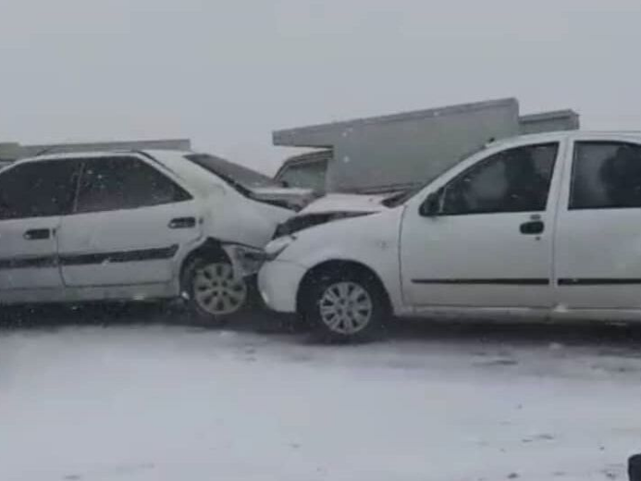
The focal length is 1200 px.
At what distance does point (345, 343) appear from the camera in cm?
844

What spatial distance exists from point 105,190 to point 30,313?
1487mm

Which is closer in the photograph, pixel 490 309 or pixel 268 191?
pixel 490 309

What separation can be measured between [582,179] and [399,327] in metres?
1.91

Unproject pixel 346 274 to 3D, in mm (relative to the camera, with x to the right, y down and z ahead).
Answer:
(183, 238, 8467)

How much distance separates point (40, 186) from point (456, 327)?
351 centimetres

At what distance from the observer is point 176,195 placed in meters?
9.43

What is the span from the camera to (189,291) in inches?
368

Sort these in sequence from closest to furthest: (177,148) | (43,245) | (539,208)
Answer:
(539,208) < (43,245) < (177,148)

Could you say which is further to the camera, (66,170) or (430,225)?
(66,170)

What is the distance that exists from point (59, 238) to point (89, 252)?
273 millimetres

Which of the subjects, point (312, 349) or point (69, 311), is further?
point (69, 311)

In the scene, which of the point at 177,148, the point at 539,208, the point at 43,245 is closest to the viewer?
the point at 539,208

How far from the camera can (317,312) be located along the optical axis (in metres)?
8.51

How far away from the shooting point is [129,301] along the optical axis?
9568 mm

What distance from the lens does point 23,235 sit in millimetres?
9505

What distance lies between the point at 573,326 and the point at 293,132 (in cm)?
394

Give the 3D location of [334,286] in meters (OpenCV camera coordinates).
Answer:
(0.10, 0.32, 8.48)

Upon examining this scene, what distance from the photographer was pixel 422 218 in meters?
8.25

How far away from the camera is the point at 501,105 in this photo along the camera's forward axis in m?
11.0

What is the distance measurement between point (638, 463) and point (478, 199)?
5085mm

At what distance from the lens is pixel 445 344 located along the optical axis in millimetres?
8378

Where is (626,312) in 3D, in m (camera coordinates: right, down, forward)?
(2.02, 0.47, 7.87)
